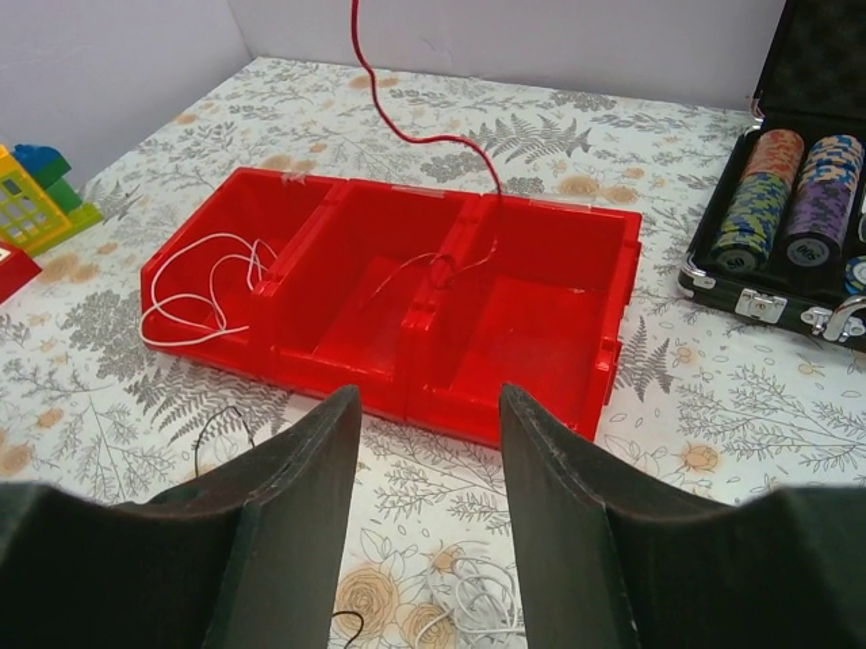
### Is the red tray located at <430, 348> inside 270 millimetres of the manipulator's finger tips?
Yes.

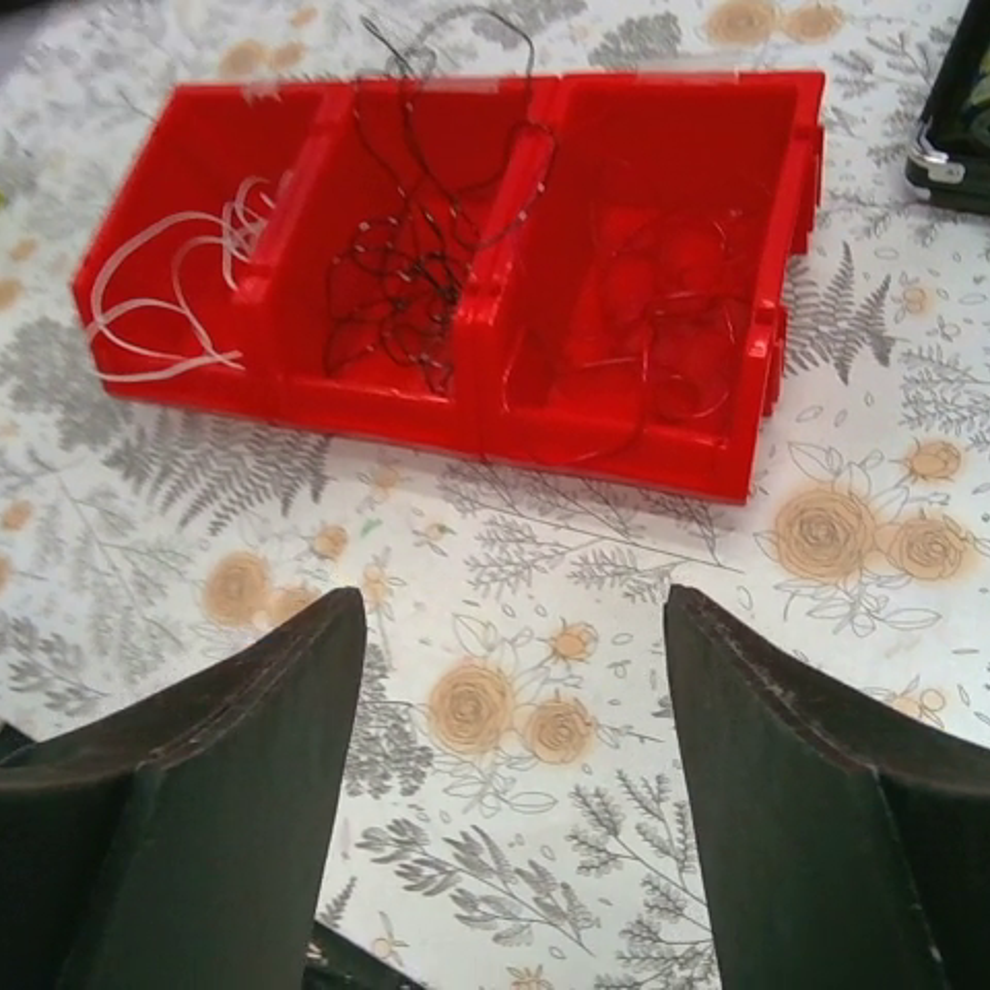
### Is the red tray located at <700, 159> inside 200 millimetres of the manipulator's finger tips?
No.

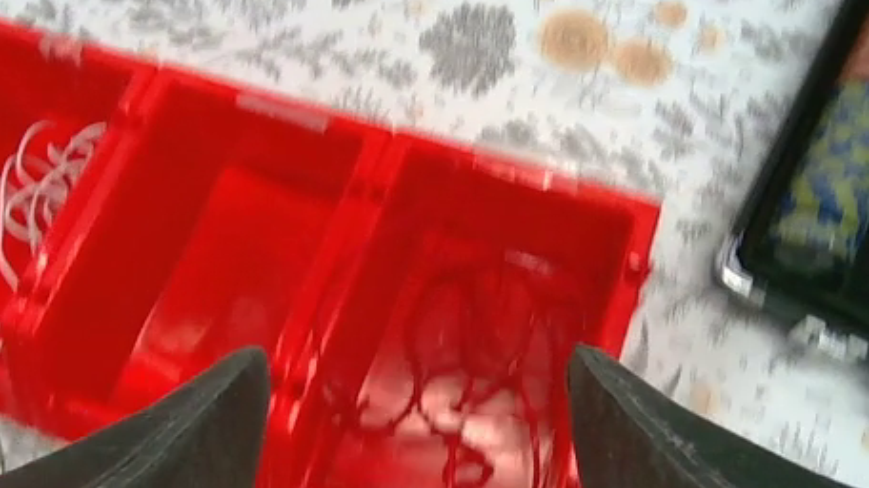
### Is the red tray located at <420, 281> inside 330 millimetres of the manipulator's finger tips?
Yes.

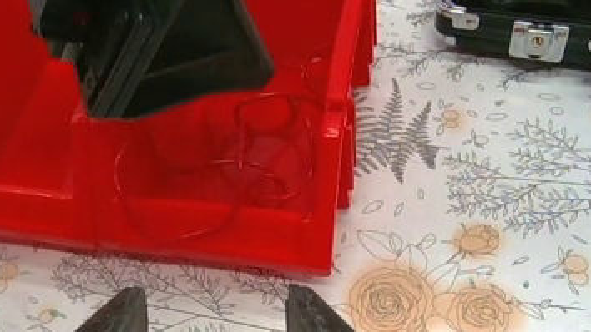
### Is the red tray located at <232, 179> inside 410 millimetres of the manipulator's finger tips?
Yes.

